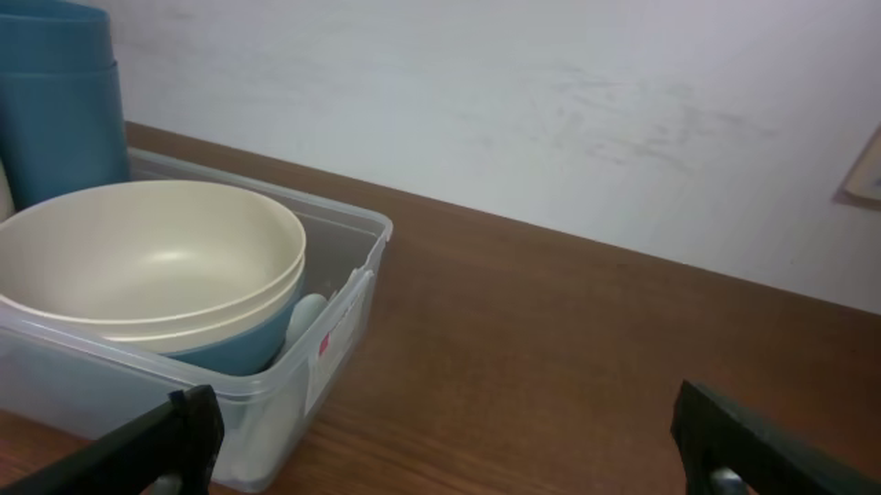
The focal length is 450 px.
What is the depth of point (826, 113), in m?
0.504
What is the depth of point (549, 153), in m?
0.593
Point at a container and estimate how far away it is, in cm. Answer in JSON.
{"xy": [84, 382], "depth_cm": 20.8}
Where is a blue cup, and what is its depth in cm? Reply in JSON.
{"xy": [62, 135], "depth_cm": 28.3}
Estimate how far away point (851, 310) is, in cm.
57.6
